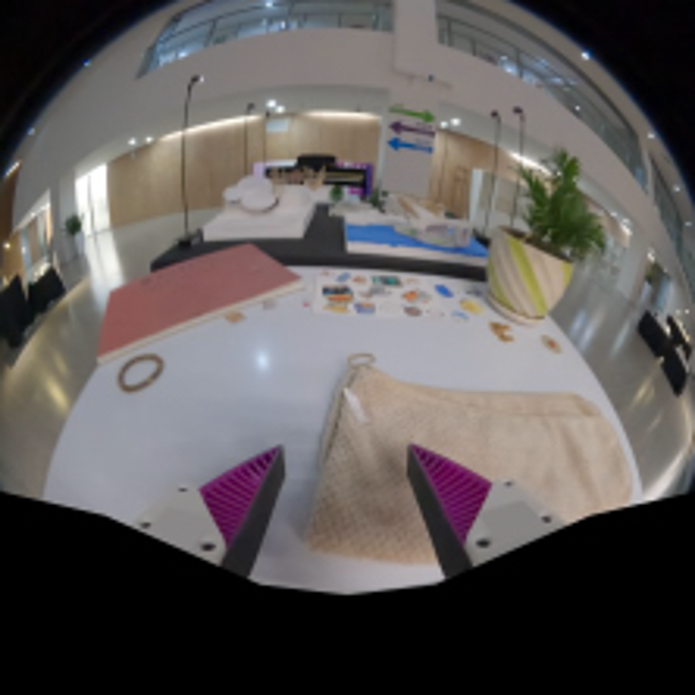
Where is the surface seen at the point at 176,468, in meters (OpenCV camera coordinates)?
(-0.154, 0.109, 0.193)

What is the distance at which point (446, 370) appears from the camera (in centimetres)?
32.7

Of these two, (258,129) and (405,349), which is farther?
(258,129)

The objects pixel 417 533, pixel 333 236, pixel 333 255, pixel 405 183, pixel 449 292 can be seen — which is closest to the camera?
pixel 417 533

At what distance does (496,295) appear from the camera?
0.45m

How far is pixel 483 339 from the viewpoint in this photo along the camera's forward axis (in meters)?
0.39

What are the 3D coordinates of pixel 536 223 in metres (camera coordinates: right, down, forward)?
(0.323, -0.211, 0.346)

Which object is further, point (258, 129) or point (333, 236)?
point (258, 129)

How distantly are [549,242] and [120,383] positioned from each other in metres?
0.69

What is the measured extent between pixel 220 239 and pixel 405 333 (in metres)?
0.69

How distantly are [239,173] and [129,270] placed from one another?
10.138ft

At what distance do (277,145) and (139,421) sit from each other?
221.57 inches

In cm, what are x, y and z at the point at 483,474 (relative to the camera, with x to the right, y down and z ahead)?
(12.4, 11.6, 20.8)

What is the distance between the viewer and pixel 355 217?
87.6 centimetres

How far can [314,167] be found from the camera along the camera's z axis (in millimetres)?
3092

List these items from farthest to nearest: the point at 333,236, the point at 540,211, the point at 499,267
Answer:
1. the point at 333,236
2. the point at 499,267
3. the point at 540,211

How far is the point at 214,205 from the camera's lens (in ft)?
14.93

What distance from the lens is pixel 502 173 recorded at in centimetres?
416.7

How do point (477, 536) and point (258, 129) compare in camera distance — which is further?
point (258, 129)

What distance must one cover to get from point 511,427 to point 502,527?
8.57 inches

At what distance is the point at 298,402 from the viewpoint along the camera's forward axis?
273 mm

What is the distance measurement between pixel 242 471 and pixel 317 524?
88 mm

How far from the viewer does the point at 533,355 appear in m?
0.37
